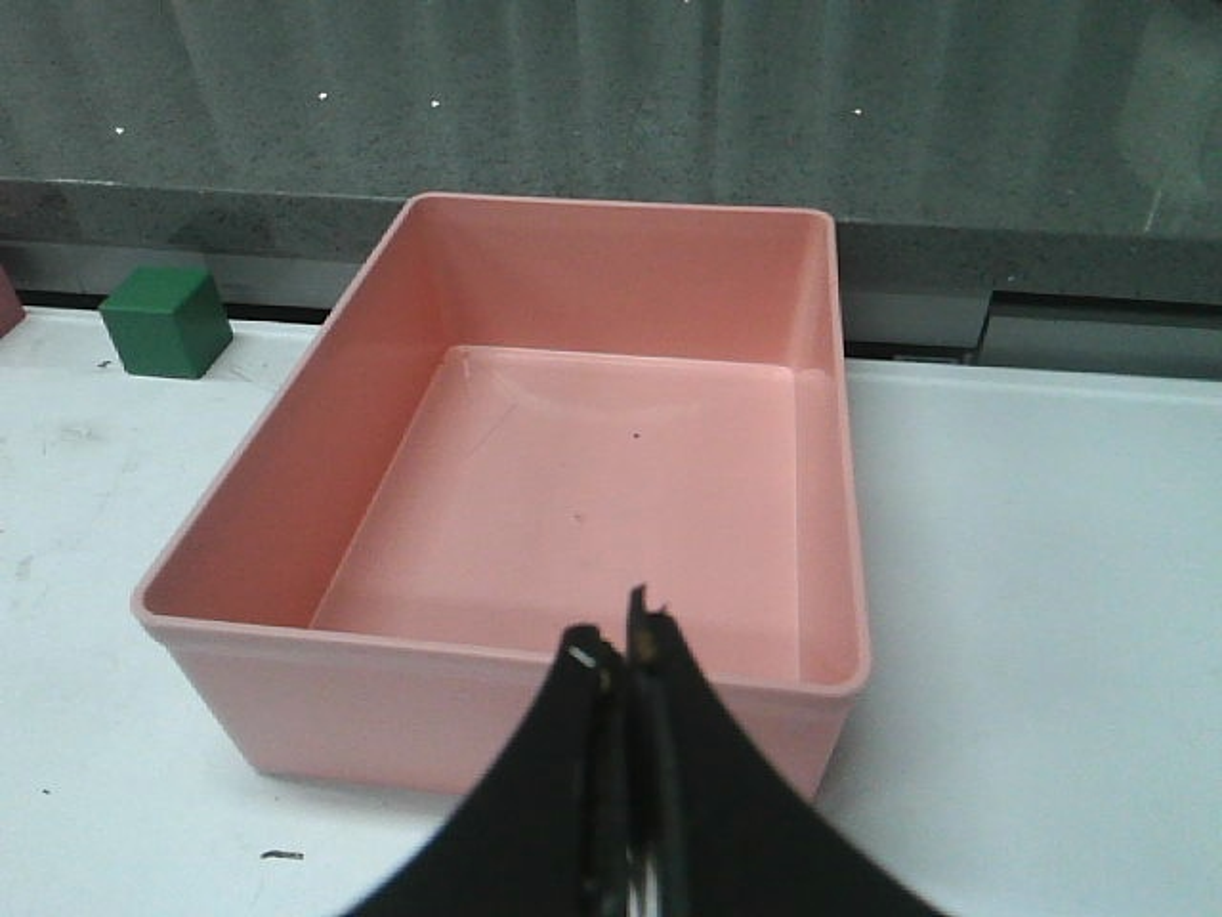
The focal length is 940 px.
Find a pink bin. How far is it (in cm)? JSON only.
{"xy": [478, 671], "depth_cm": 30.0}
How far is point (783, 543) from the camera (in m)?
0.464
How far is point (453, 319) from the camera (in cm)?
58.8
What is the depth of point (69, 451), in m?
0.534
